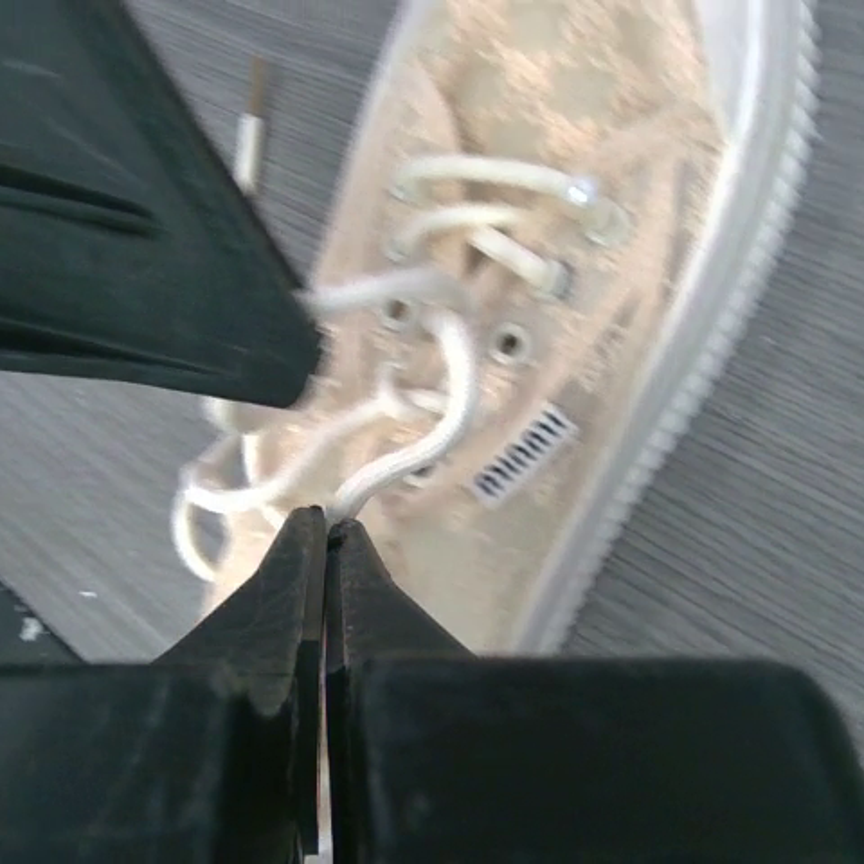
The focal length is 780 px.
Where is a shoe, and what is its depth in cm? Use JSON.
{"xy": [573, 171], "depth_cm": 15.8}
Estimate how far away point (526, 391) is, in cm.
16.0
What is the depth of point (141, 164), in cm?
10.4
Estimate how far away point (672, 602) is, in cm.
19.5
